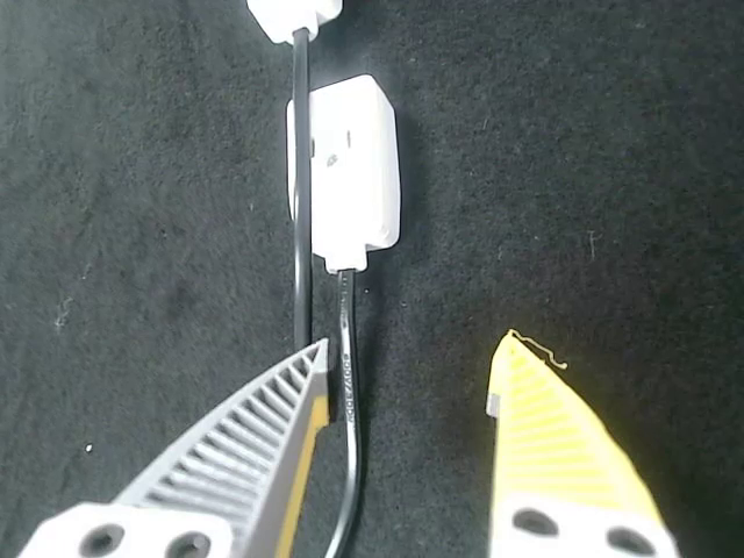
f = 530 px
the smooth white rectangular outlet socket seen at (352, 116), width 26 millimeters
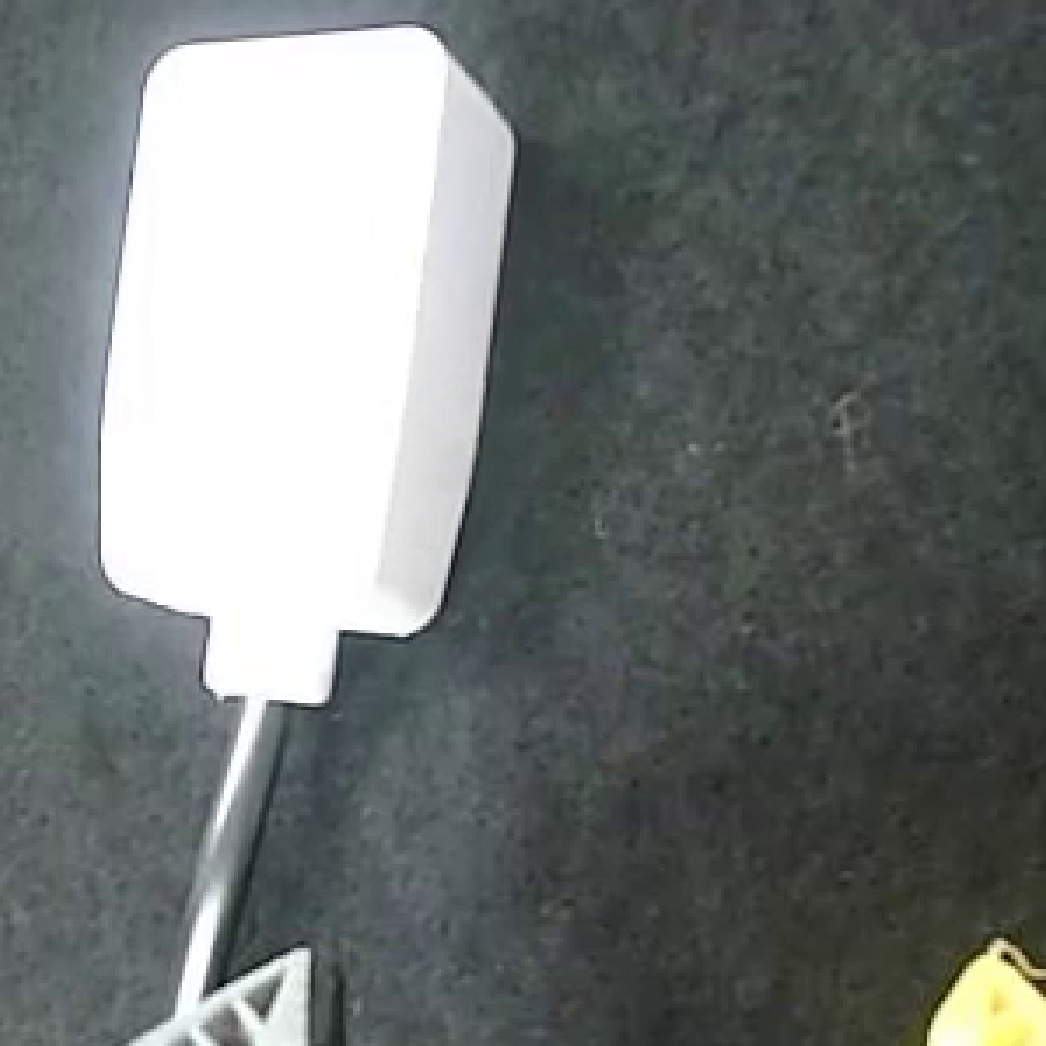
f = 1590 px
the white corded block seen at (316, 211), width 34 millimeters
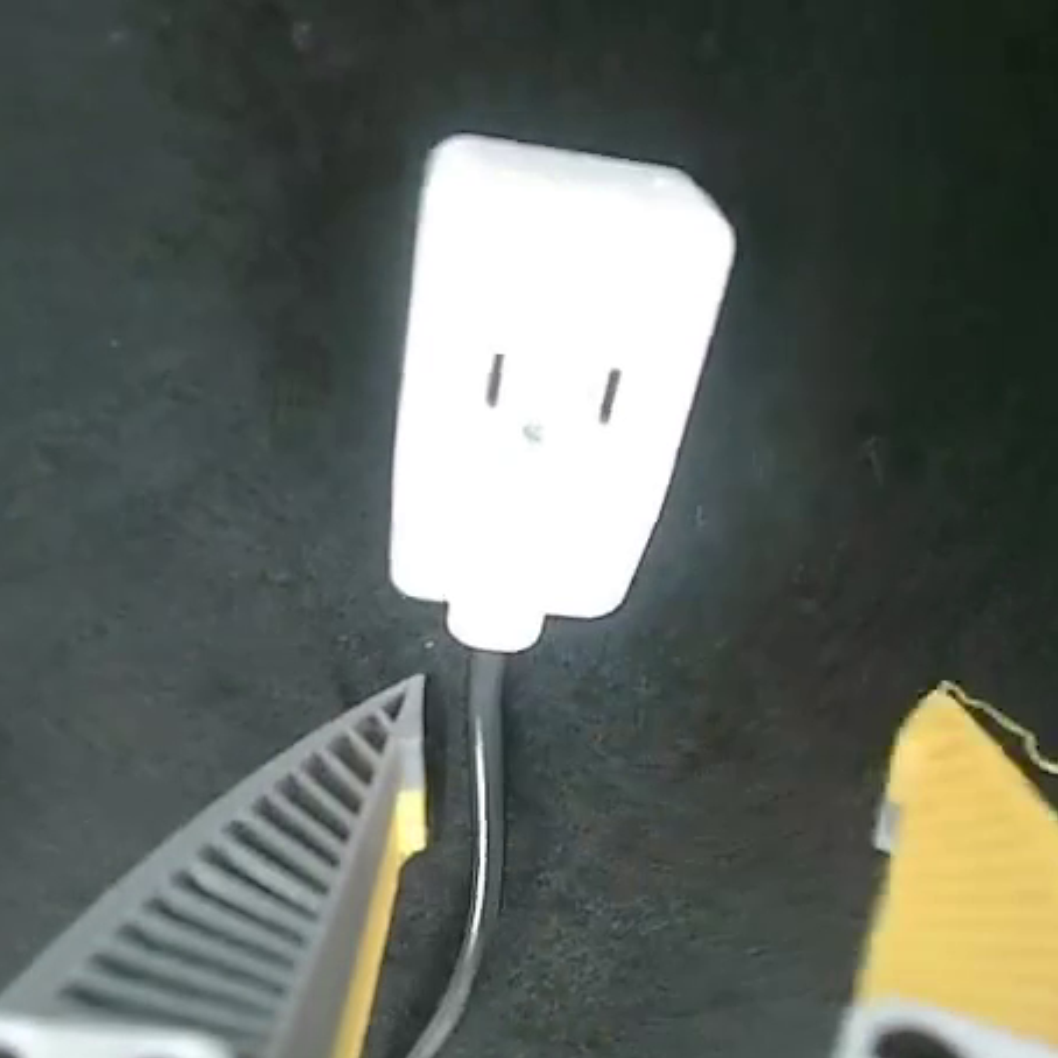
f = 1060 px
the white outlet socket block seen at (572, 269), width 31 millimeters
